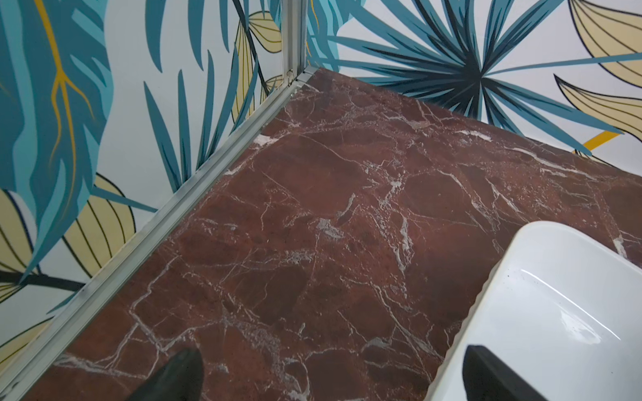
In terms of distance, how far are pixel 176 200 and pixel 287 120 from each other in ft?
0.58

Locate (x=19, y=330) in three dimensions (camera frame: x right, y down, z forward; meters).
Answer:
(-0.259, 0.105, 0.245)

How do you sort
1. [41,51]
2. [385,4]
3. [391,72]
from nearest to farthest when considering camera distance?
[41,51] → [385,4] → [391,72]

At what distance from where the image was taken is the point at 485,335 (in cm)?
23.8

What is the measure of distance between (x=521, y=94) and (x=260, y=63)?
41.8 cm

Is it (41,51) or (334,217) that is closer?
(41,51)

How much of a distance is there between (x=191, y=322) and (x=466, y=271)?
26.4 centimetres

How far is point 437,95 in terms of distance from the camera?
0.47m

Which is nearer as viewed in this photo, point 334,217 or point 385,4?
point 334,217

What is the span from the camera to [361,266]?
27.4cm

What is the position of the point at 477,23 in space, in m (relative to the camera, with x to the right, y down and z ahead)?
(0.223, -0.237, 0.385)

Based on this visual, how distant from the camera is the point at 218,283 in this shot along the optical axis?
255 mm

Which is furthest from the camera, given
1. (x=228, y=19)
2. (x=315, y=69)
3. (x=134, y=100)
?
(x=315, y=69)

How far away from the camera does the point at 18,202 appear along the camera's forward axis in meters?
0.22

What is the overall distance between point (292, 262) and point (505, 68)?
0.41 m

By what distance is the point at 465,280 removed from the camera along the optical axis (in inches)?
10.70

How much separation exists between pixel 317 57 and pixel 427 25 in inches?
7.78

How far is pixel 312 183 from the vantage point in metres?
0.33

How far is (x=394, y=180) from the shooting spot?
1.141 ft

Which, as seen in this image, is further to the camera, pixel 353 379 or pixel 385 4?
pixel 385 4

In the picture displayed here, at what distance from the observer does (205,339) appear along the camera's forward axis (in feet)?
0.74

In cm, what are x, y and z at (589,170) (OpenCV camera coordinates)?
(39.9, -4.2, 39.2)

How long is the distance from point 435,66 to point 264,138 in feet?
0.99
